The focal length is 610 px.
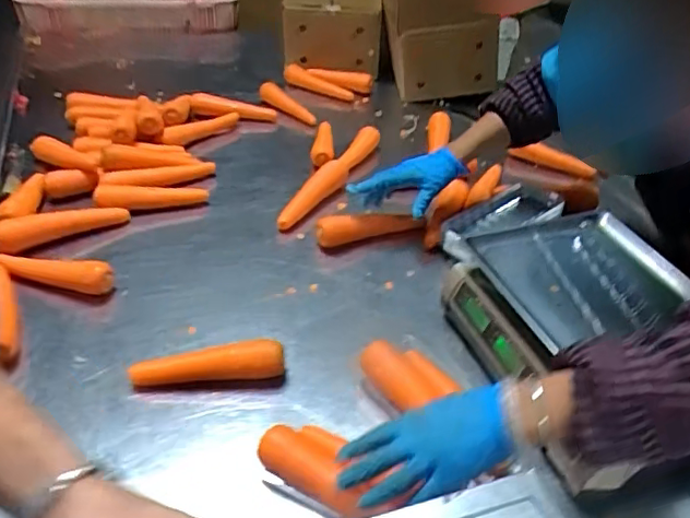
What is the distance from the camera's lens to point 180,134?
117.7cm

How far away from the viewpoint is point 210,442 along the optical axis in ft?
2.236

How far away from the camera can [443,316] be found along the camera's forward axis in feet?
2.747

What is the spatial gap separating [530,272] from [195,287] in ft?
1.515

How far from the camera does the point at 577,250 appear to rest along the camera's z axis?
80.3cm

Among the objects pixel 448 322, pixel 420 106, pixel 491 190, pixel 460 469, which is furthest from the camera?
pixel 420 106

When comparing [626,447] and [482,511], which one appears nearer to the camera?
[482,511]

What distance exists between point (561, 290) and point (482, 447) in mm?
264

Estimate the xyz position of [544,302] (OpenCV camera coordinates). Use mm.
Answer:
(240, 52, 722)

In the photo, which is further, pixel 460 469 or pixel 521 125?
pixel 521 125

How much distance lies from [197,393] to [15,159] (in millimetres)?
642

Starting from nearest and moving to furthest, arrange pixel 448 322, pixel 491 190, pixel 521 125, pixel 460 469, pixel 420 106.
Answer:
pixel 460 469, pixel 448 322, pixel 521 125, pixel 491 190, pixel 420 106

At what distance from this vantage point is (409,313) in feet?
2.843

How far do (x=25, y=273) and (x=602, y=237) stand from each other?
0.762m

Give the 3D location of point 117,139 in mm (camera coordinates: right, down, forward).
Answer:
(-392, -207, 1089)

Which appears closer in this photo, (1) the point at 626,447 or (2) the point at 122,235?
(1) the point at 626,447

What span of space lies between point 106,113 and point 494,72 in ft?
2.764

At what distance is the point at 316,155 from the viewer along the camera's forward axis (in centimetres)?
113.7

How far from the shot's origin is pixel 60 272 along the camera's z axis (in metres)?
0.838

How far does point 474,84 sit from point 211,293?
876 millimetres

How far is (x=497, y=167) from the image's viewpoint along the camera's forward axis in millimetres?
1137

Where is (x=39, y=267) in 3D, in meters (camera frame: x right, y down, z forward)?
(-0.403, 0.011, 0.843)

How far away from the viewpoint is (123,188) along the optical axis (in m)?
0.991
